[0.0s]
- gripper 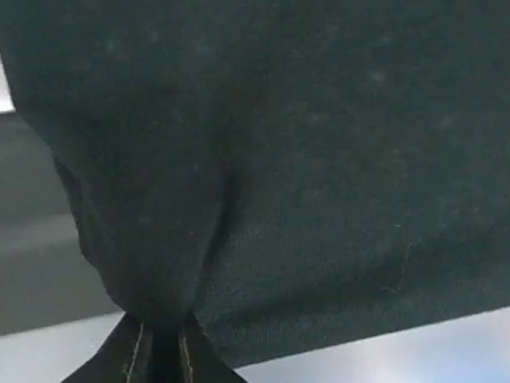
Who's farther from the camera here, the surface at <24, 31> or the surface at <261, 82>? the surface at <261, 82>
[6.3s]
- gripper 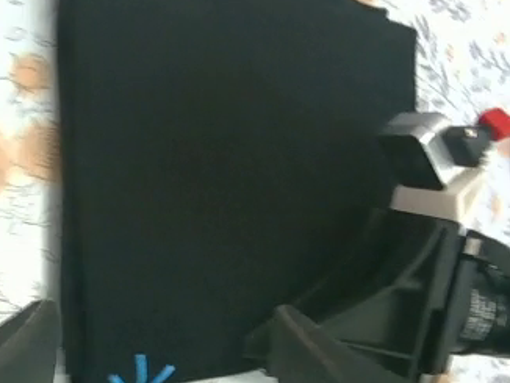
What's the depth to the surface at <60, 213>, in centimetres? around 29.4 cm
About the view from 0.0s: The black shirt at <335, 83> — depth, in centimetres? around 19.1 cm
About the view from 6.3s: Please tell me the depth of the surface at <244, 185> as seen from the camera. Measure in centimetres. around 37.1 cm
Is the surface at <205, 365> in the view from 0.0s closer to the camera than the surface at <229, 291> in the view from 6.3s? yes
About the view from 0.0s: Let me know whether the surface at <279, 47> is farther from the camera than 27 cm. no
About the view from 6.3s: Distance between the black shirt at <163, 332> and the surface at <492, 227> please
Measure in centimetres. around 37.2 cm
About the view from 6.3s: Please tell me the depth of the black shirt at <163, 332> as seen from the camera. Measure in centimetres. around 31.3 cm
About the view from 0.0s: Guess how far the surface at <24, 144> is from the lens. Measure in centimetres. around 18.1 cm
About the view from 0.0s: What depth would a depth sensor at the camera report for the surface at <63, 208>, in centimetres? around 20.8 cm
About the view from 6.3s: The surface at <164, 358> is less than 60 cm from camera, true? yes
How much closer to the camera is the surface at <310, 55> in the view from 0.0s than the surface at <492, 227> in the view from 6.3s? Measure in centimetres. 39.6 cm
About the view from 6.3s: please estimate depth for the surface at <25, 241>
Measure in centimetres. around 28.1 cm
